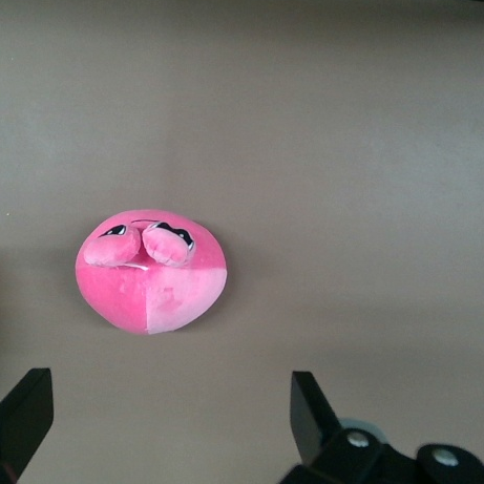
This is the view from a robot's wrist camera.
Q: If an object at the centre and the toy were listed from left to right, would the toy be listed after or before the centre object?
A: before
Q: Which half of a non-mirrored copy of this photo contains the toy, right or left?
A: left
